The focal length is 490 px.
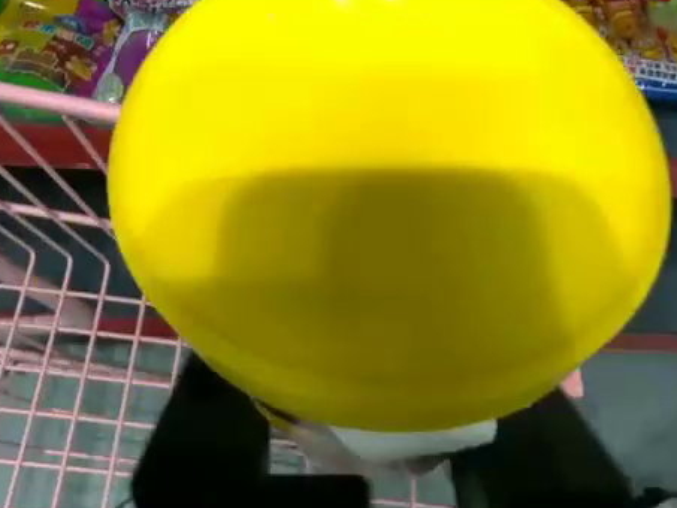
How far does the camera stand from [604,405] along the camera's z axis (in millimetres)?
875

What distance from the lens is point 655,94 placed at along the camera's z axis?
46.6cm

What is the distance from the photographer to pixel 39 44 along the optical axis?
440mm

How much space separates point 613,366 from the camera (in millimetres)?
901

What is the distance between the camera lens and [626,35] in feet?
1.601

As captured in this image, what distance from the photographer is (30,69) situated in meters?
0.428

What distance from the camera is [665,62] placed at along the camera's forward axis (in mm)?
476
